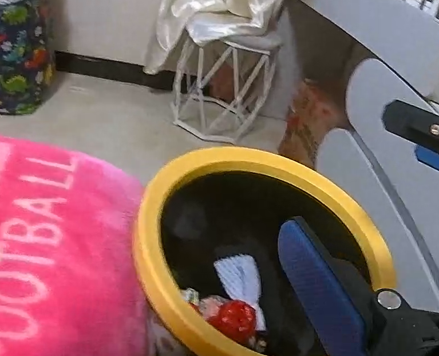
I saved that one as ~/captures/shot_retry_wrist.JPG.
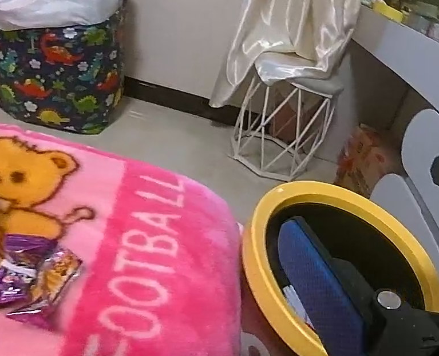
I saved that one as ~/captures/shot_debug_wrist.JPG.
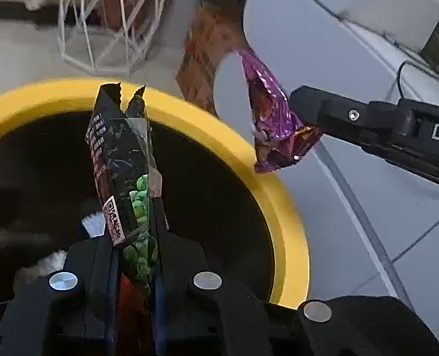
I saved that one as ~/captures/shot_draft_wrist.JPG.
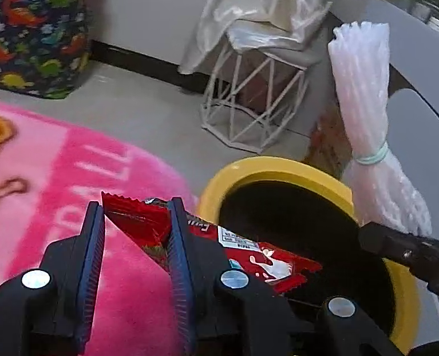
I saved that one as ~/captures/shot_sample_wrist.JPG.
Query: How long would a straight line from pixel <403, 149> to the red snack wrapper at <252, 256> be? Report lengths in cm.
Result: 73.7 centimeters
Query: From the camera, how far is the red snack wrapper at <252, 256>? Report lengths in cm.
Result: 14.6 centimeters
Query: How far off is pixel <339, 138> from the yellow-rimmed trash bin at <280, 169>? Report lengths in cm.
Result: 89.3 centimeters
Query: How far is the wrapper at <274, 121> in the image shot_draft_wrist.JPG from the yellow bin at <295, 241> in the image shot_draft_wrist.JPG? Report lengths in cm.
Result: 12.6 centimeters
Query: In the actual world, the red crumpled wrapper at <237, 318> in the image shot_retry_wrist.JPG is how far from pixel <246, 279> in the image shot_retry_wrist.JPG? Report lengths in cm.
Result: 6.3 centimeters
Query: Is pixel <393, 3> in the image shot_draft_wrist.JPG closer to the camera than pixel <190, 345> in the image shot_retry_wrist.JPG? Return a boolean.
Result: false
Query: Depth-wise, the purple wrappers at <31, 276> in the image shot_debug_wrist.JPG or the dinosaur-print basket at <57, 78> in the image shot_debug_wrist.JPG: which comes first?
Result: the purple wrappers
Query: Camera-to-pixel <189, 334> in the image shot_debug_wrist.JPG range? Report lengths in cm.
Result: 26.7 centimeters
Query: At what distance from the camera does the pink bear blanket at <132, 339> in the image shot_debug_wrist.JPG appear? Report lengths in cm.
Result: 24.1 centimeters
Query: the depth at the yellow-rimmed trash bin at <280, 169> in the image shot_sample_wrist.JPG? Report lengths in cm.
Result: 41.3 centimeters
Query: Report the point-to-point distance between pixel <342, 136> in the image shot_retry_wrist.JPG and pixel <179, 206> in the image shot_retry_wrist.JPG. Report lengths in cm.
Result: 62.1 centimeters
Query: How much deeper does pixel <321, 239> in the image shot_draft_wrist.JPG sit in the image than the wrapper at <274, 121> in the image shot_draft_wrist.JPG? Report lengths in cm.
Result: 39.6 centimeters
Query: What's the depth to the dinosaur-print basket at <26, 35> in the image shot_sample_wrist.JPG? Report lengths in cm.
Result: 90.6 centimeters
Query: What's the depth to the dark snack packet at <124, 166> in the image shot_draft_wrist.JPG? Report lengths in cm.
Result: 9.9 centimeters
